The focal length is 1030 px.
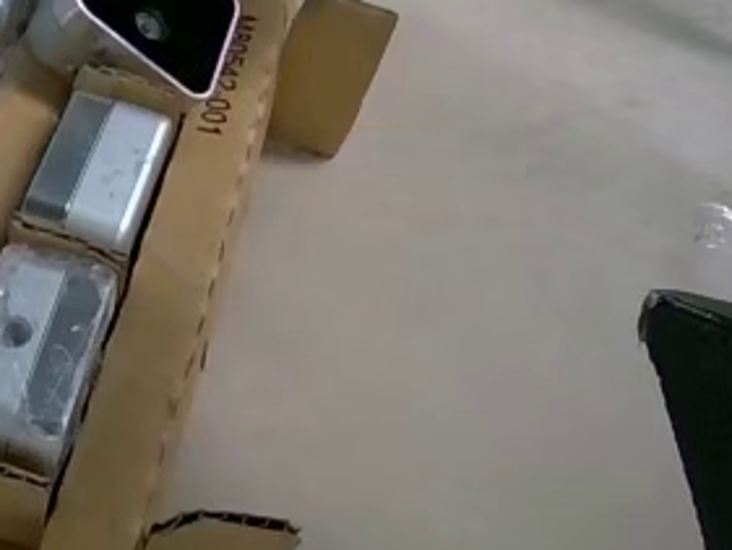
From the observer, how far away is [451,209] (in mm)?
282

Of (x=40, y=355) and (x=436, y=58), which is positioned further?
(x=436, y=58)

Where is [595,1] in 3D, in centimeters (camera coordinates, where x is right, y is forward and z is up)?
(7.4, 35.5, 9.1)

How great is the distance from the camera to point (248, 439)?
8.90 inches

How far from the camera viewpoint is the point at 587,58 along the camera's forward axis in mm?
335

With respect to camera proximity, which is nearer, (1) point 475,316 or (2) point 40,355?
(2) point 40,355

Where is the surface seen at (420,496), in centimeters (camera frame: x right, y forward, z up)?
(1.1, 22.9, -4.8)

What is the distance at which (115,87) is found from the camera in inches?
8.63

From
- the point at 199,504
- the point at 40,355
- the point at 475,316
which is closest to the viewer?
the point at 40,355

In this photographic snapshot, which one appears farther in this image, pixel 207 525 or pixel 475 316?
pixel 475 316

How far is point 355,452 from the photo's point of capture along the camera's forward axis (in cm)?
23.2

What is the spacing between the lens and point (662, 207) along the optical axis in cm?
30.6

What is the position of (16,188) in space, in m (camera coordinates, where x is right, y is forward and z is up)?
(-0.071, 0.204, 0.018)

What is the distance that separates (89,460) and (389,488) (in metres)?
0.075

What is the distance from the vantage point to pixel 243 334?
0.792 ft

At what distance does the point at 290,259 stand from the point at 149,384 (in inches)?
3.09

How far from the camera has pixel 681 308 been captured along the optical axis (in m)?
0.100

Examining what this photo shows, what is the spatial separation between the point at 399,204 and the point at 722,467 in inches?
7.43

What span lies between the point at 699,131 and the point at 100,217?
0.205 meters

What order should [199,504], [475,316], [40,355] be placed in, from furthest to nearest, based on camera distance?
[475,316] > [199,504] > [40,355]

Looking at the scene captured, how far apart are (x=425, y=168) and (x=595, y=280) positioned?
53mm

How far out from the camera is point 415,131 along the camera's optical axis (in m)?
0.294

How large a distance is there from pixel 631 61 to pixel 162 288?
0.662 ft
